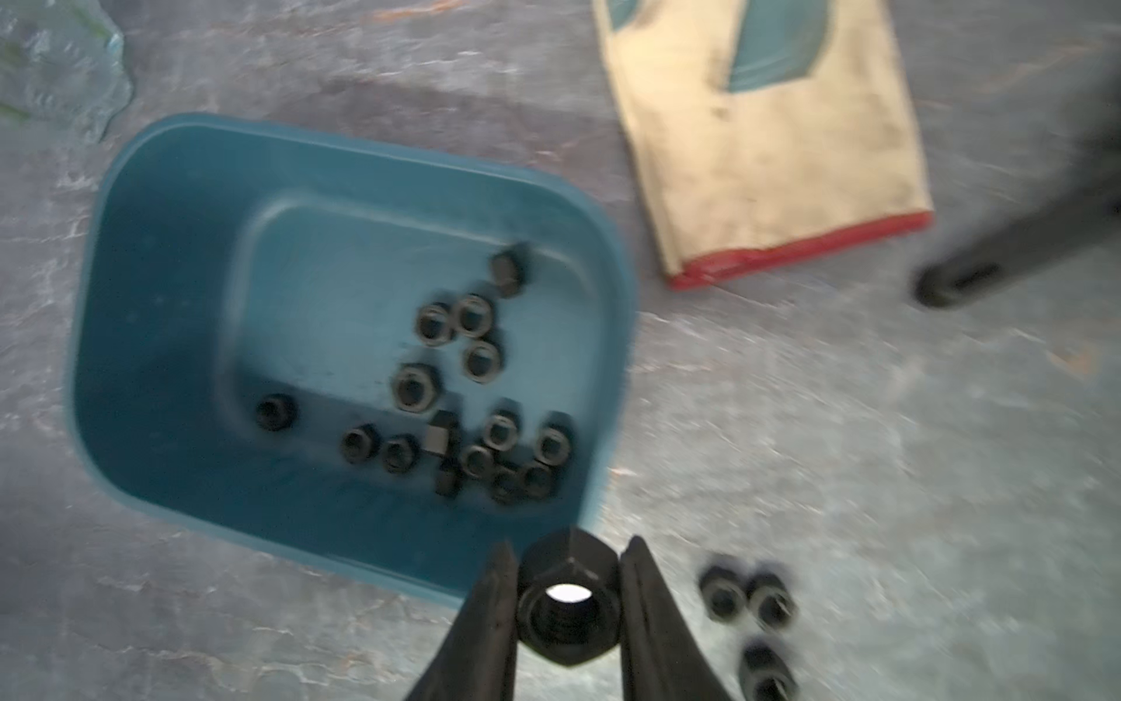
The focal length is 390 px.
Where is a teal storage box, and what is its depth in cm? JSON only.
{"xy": [274, 244], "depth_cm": 22.7}
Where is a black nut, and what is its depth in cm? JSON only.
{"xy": [566, 617], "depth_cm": 8.9}
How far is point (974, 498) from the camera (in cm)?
19.0
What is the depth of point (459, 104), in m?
0.22
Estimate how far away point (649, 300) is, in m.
0.21
